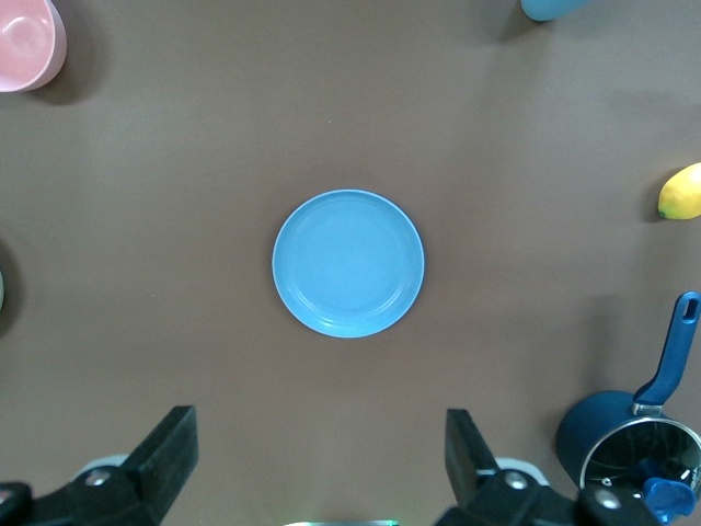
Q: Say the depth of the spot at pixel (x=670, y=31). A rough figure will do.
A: 53 cm
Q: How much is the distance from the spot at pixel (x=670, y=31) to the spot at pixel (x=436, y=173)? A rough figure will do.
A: 34 cm
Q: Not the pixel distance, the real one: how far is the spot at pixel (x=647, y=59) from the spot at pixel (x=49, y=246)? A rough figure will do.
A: 83 cm
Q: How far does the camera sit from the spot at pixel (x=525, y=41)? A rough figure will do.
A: 53 cm
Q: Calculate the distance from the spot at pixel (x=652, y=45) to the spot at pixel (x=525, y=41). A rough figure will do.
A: 16 cm
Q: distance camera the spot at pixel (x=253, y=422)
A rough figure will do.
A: 63 cm
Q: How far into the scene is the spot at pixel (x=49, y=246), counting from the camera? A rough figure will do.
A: 58 cm
